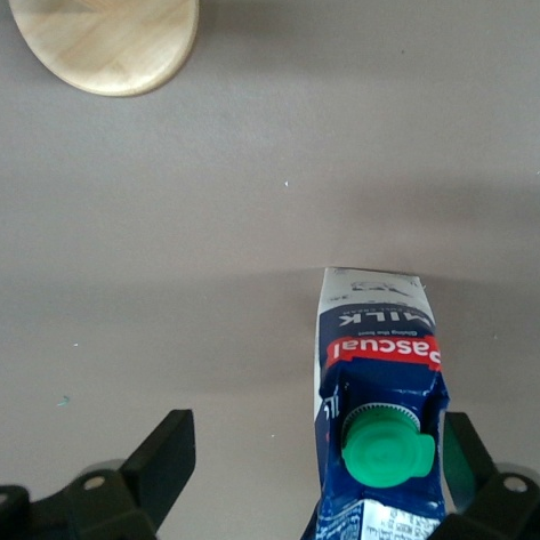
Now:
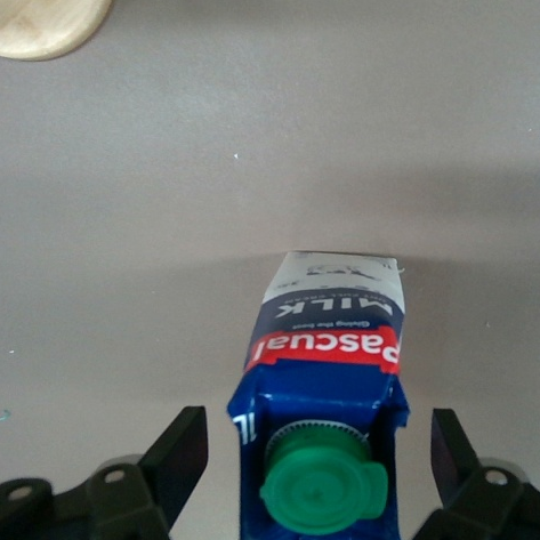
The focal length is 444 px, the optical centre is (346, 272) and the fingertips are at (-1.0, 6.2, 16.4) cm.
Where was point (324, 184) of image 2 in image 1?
[360, 209]
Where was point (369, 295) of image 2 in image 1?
[410, 310]
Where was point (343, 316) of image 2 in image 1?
[395, 327]
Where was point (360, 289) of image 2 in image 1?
[401, 305]
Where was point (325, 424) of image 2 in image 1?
[389, 406]
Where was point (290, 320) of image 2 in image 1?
[354, 328]
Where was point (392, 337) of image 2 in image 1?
[434, 344]
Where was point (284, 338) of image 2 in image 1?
[354, 342]
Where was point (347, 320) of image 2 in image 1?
[399, 329]
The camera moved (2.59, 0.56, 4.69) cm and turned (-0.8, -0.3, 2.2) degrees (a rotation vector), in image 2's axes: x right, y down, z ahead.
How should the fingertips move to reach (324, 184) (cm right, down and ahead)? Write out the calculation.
Match in image 1: (360, 209)
Lens distortion: small
With the camera's turn undone = (360, 209) rotated by (0.8, 0.3, -2.2) degrees = (360, 202)
Disparity in x = 360 - 324 = 36 px
Pixels from centre = 360 - 346 = 14 px
Depth = (focal length * move right - pixels from centre * move ahead) / disparity = (444 * 2.59 - 14 * 4.69) / 36 = (1149.96 - 65.66) / 36 = 1084.3 / 36 = 30.1 cm
Right of the camera = (x - centre x) * depth / focal length = (324 - 346) * 30.1 / 444 = -1.5 cm
Down from the camera = (y - centre y) * depth / focal length = (184 - 272) * 30.1 / 444 = -6.0 cm
From the fingertips = (right, down, depth) - fingertips = (-1.5, -6.0, 30.1) - (-1.0, 6.2, 16.4) = (-0.5, -12.2, 13.7) cm
If I closed now, would that point be between the fingertips? no
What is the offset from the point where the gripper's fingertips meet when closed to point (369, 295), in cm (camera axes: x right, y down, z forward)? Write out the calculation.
Match in image 1: (410, 310)
Lens distortion: small
With the camera's turn undone = (410, 310) rotated by (0.8, 0.3, -2.2) degrees = (414, 301)
Disparity in x = 414 - 369 = 45 px
Pixels from centre = 414 - 346 = 68 px
Depth = (focal length * move right - pixels from centre * move ahead) / disparity = (444 * 2.59 - 68 * 4.69) / 45 = (1149.96 - 318.92) / 45 = 831.04 / 45 = 18.5 cm
Right of the camera = (x - centre x) * depth / focal length = (369 - 346) * 18.5 / 444 = 1.0 cm
Down from the camera = (y - centre y) * depth / focal length = (295 - 272) * 18.5 / 444 = 1.0 cm
From the fingertips = (right, down, depth) - fingertips = (1.0, 1.0, 18.5) - (-1.0, 6.2, 16.4) = (2.0, -5.2, 2.1) cm
If I closed now, would that point be between the fingertips? no
